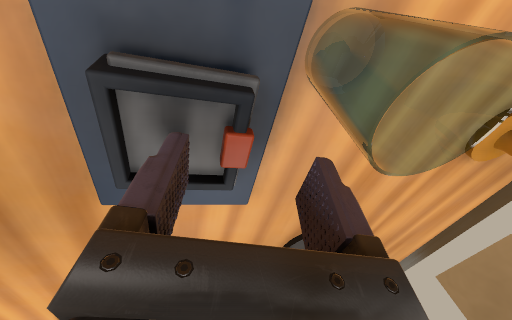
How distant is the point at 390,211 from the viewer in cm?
30.7

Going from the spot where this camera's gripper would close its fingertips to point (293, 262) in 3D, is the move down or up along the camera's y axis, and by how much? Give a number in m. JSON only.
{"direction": "down", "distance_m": 0.024}

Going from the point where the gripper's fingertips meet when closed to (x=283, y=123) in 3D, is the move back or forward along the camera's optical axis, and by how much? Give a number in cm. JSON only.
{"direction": "forward", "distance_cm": 4.3}

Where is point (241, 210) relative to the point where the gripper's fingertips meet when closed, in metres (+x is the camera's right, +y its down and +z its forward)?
(-0.012, 0.050, 0.111)

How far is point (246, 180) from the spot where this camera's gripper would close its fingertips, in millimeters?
66

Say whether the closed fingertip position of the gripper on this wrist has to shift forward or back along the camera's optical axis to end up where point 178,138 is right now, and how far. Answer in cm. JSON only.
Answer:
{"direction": "back", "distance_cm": 2.3}

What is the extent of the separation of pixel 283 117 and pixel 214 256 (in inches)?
5.10

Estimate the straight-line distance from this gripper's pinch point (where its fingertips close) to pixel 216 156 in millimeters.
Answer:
31

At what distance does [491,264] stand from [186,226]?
492.4cm

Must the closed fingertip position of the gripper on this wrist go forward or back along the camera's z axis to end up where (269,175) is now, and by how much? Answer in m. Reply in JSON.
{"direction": "forward", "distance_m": 0.081}

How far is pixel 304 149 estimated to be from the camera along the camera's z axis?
0.20m

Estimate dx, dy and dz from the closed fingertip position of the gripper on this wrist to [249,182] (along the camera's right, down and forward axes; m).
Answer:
(-0.002, 0.014, 0.068)

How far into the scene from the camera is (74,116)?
131 millimetres

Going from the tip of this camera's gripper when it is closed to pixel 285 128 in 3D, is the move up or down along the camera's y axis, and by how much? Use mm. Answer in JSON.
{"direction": "up", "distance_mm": 32}

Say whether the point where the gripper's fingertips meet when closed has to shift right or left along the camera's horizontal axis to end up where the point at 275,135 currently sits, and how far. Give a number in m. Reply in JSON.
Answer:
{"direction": "right", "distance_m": 0.021}

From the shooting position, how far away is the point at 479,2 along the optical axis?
0.14 m

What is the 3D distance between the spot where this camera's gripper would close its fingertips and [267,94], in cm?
5.3

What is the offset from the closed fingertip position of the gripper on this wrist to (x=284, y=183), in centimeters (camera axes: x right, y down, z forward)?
(3.4, 1.8, 9.3)

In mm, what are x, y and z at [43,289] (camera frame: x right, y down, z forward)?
(-274, 167, 280)

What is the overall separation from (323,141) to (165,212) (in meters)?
0.15
